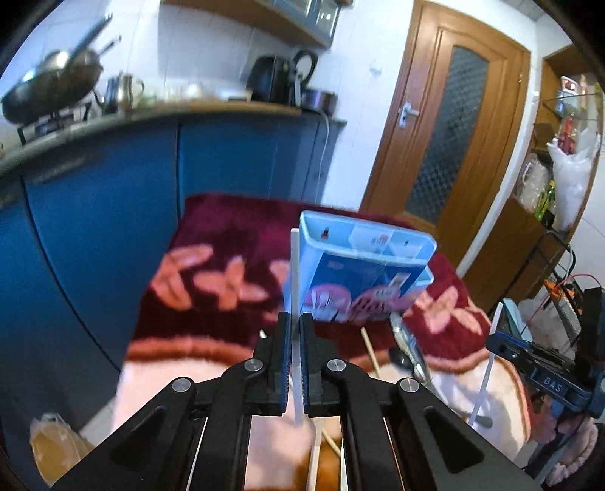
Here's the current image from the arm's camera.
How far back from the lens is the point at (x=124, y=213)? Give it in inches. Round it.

16 inches

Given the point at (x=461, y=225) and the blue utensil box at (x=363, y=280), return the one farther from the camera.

the point at (x=461, y=225)

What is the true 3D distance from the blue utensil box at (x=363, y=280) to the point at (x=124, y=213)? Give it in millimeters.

499 millimeters

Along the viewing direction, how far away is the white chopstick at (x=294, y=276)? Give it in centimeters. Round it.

12 centimeters

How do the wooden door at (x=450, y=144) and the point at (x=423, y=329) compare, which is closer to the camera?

the point at (x=423, y=329)

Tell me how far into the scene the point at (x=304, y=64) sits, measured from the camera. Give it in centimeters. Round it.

111 centimeters

